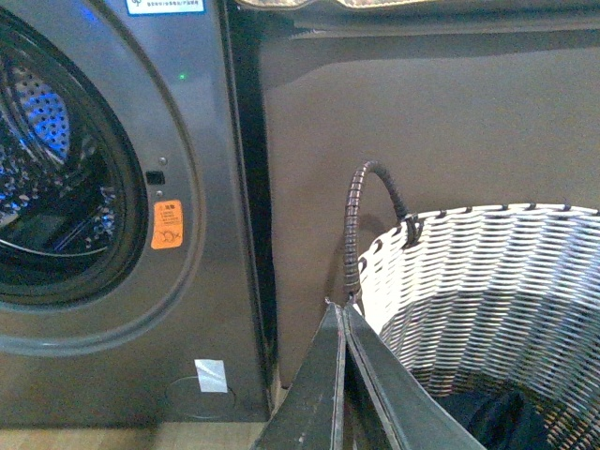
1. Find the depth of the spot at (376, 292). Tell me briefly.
Depth: 13.9in.
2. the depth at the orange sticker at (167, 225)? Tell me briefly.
That's 16.7in.
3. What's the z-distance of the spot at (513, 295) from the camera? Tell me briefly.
Looks like 18.3in.
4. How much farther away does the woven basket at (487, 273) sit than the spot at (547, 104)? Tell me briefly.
3.3in more distance.
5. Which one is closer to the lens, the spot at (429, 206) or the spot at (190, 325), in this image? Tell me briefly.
The spot at (429, 206) is closer to the camera.
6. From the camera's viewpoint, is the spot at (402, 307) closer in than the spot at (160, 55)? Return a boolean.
false
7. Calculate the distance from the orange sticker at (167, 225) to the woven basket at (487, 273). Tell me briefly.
That's roughly 15.1in.
